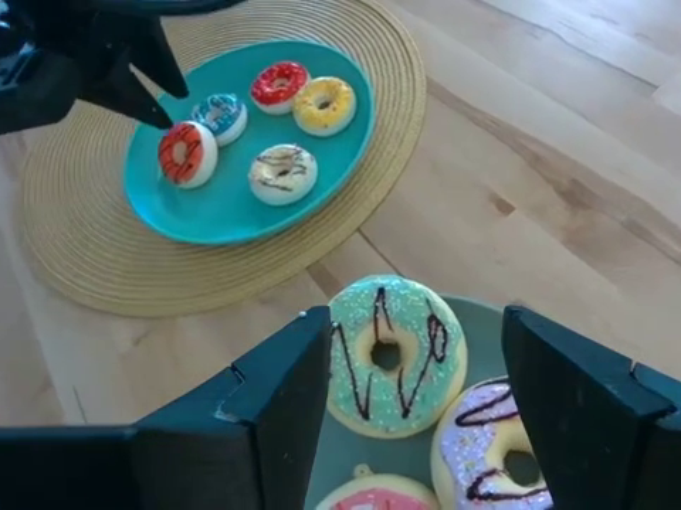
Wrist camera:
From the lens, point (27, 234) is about 0.406 metres away.
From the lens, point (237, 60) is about 0.410 metres away.
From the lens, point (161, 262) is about 0.351 metres away.
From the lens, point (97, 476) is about 0.037 metres away.
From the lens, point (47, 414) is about 0.317 metres away.
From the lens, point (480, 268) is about 0.281 metres away.
